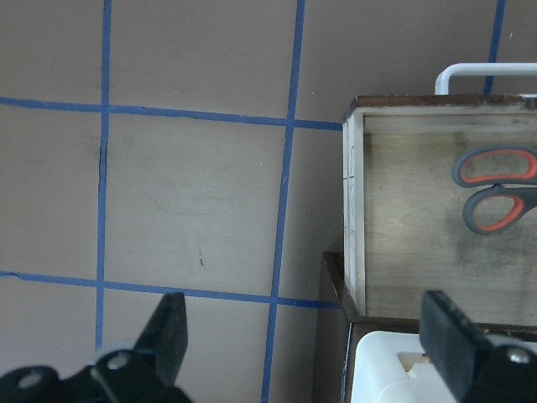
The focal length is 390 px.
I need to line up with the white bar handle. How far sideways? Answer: 150 millimeters to the right.
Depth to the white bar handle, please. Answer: 350 millimeters.
